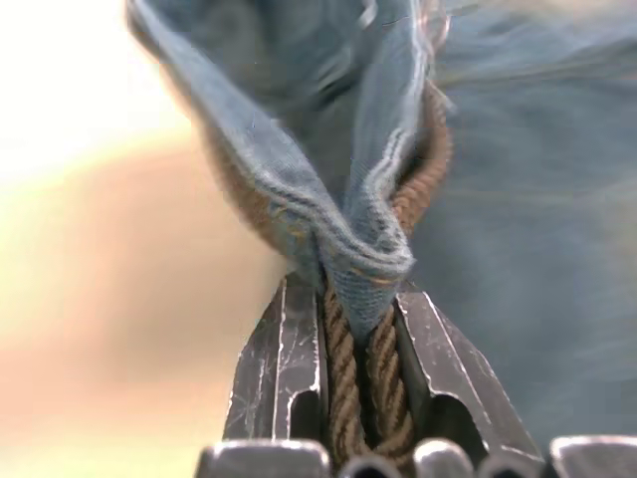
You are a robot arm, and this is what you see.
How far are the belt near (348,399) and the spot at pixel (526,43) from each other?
Measured point to point, the belt near (348,399) and the spot at pixel (526,43) are 28.1 centimeters apart.
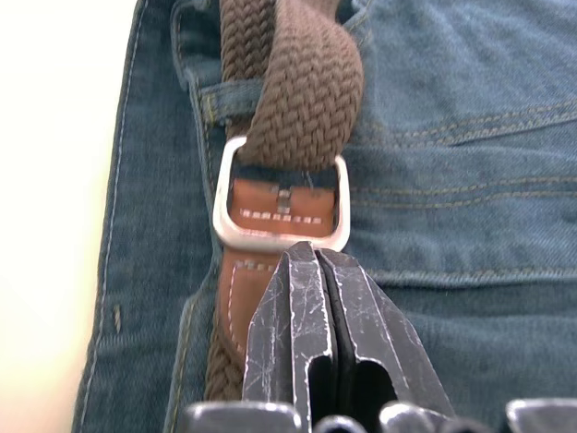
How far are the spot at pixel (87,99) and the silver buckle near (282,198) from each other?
Measured point to point, the spot at pixel (87,99) and the silver buckle near (282,198) are 10.8 centimeters apart.
